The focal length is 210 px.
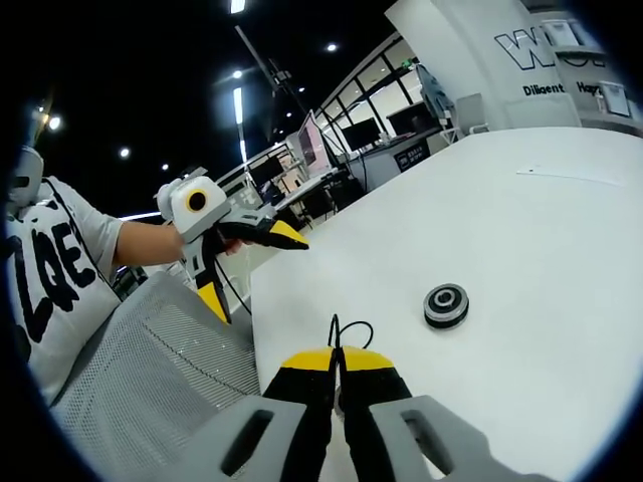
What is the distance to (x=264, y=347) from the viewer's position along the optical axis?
0.854 feet

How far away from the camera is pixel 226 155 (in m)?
4.25

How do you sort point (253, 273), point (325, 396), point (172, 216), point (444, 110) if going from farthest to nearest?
1. point (444, 110)
2. point (253, 273)
3. point (172, 216)
4. point (325, 396)

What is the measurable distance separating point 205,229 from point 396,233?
299mm

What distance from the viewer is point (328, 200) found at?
344.8 centimetres

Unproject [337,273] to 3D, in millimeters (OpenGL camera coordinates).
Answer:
(10, -45, -344)

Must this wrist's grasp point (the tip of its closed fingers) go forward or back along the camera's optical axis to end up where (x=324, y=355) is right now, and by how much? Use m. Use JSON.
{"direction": "back", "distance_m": 0.037}

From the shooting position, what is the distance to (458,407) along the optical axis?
92 mm

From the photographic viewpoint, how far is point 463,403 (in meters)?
0.09

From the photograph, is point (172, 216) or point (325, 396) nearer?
point (325, 396)

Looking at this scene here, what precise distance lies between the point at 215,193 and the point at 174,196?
5.4cm

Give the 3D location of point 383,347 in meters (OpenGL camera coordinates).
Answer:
(0.048, -0.095, -0.177)

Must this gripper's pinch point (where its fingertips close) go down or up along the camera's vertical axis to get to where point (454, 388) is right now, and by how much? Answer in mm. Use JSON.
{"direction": "down", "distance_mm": 40}

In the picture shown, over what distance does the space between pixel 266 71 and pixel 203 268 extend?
0.59 m

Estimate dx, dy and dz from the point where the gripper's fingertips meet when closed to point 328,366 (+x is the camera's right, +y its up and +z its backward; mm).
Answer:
(-5, 11, 45)

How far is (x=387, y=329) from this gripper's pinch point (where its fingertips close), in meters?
0.09

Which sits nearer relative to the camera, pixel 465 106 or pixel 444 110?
pixel 465 106

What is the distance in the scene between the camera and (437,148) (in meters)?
2.02

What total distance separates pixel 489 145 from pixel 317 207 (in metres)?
3.09

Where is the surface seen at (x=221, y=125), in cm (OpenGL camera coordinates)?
(-209.1, 231.0, -317.5)

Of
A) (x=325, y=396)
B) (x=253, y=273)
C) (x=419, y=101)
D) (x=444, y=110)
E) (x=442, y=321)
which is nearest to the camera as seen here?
(x=325, y=396)

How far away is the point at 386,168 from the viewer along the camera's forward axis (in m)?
2.21

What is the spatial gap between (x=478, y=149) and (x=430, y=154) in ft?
5.83

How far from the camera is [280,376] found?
0.07 metres

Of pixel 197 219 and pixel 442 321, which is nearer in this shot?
pixel 442 321

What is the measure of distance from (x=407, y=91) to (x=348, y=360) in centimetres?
404.2

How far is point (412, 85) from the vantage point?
8.602 feet
